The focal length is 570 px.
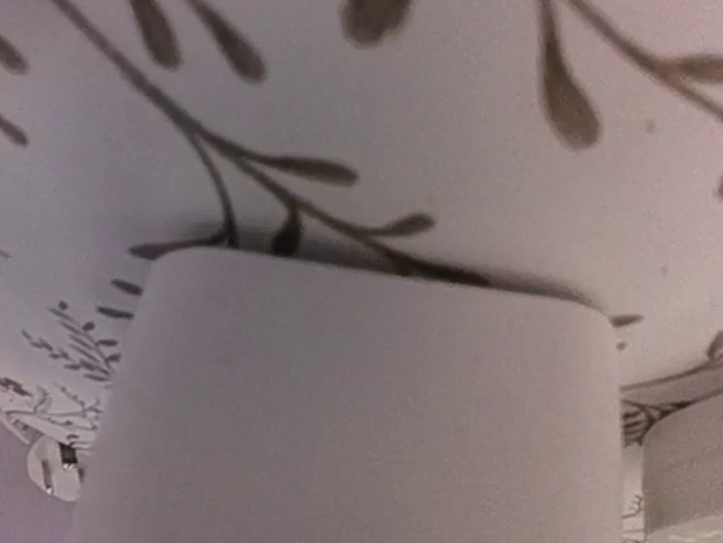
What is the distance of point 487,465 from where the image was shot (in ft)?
0.146

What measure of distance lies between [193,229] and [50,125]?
1.8cm

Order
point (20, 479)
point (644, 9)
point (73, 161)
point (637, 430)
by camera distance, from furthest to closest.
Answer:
point (20, 479) → point (637, 430) → point (73, 161) → point (644, 9)

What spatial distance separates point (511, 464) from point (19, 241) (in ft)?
0.208

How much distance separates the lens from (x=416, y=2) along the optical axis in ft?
0.102

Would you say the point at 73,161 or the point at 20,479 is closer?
the point at 73,161

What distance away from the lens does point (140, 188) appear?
0.051m

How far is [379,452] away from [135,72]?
0.118 ft

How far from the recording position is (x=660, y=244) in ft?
0.146

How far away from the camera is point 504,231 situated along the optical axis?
0.047 m

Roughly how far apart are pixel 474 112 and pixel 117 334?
0.219 ft

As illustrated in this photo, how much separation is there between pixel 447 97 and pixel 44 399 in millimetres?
140

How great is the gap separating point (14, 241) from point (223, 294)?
1.41 inches

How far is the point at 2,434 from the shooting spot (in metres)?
0.211

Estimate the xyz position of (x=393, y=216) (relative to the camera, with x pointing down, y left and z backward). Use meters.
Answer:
(-0.005, -0.003, -0.048)

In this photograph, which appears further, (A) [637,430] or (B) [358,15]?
(A) [637,430]

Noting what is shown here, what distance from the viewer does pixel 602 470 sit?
4.7 cm

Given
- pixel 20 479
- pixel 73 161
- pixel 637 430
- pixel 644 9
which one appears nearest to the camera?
pixel 644 9

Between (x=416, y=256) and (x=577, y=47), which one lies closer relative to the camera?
(x=577, y=47)

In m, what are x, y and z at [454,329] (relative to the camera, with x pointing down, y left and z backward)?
(0.005, -0.008, -0.050)

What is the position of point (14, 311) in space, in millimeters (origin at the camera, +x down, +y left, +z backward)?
(8, 59, -85)

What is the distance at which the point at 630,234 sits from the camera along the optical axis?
0.146 ft

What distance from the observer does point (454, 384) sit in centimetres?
4.8
